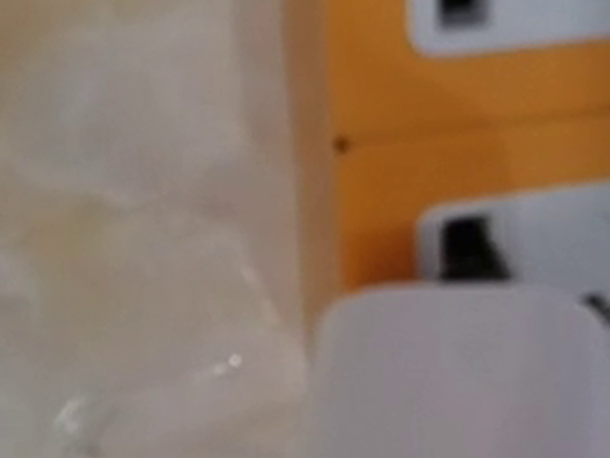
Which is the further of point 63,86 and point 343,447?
point 63,86

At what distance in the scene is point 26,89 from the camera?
13.3 cm

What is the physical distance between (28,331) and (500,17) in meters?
0.075

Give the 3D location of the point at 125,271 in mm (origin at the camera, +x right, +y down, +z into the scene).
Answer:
(-22, 5, 147)

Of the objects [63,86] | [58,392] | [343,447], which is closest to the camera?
[343,447]

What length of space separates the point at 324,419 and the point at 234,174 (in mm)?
57

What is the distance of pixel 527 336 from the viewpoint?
3.74 inches

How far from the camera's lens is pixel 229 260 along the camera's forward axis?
14.8 cm

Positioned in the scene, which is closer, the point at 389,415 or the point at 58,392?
the point at 389,415

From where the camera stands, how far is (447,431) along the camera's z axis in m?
0.087

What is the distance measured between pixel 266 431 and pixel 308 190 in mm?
43

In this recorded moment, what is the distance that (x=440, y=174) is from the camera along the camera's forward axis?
11.2 cm

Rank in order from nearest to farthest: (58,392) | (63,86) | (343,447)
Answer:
(343,447), (63,86), (58,392)

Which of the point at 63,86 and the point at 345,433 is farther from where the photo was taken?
the point at 63,86

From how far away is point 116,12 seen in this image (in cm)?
13.0

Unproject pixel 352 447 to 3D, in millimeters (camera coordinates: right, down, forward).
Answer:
(3, 16, 88)

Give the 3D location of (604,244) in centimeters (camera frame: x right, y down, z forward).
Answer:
(3.1, 0.2, 11.9)

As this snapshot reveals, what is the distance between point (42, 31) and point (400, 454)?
68 mm

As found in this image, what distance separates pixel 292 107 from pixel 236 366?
37 millimetres

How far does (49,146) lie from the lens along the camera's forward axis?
13.7cm

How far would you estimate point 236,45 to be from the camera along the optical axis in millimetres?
135

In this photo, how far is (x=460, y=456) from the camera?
0.085 metres

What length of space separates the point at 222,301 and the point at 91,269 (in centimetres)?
1.7
